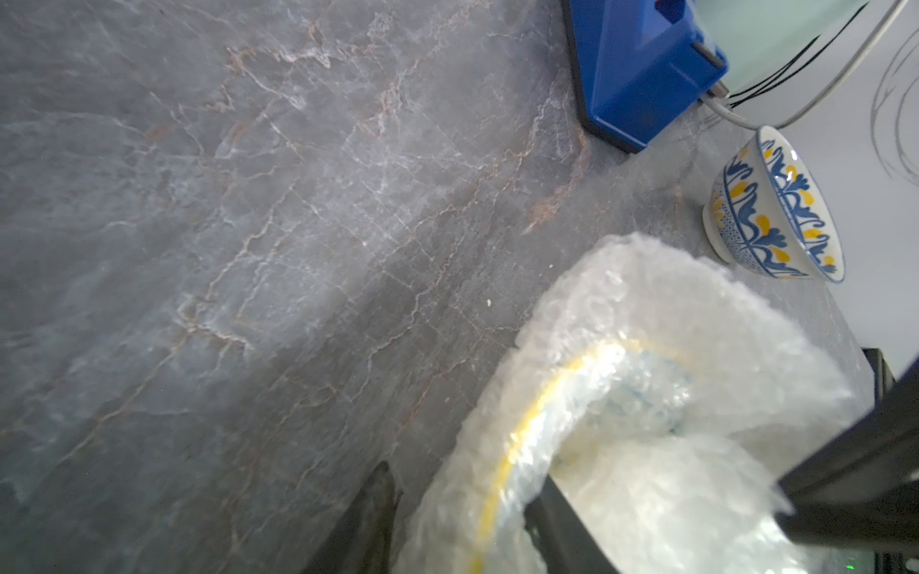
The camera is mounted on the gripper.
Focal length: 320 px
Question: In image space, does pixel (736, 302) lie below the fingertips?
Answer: No.

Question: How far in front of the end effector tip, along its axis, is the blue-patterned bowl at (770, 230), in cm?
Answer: 14.8 cm.

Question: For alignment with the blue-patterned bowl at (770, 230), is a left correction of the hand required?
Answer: No.

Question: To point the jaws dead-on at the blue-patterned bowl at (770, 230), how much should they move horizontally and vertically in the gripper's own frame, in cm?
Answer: Right: 21.3 cm, up: 2.4 cm.

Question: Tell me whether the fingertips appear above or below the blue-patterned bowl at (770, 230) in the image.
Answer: Below.

